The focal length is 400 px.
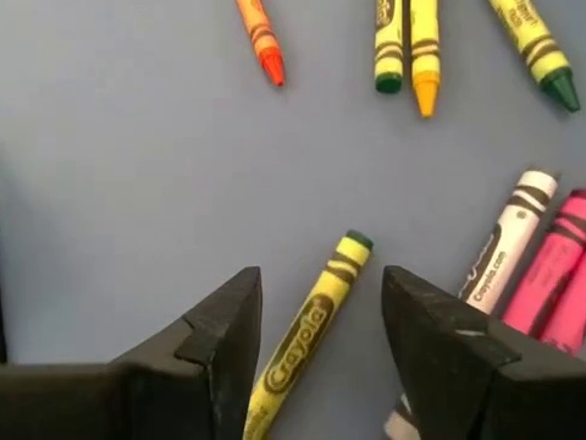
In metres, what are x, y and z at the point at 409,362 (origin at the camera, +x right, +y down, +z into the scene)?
(0.027, 0.033, 0.093)

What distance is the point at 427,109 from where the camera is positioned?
11.8cm

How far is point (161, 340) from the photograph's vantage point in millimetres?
65

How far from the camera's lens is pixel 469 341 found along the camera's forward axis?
67mm

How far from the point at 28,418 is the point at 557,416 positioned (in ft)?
0.191

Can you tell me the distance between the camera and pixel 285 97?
0.138 metres

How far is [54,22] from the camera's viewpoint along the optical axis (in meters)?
0.182

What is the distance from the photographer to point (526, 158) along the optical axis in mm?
112

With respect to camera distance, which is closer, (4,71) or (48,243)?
(48,243)

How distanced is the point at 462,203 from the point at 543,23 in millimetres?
64

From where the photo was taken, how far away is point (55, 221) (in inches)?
5.80

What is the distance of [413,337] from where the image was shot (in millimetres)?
89

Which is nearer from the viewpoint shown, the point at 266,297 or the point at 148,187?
the point at 266,297

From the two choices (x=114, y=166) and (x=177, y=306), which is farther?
(x=114, y=166)

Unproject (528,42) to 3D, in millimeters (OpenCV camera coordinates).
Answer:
(68, -52, 115)

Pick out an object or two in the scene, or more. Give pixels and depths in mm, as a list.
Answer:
- yellow-green crayon [305, 330]: 105 mm

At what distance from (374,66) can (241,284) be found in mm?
87

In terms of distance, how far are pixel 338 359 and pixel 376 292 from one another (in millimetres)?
21
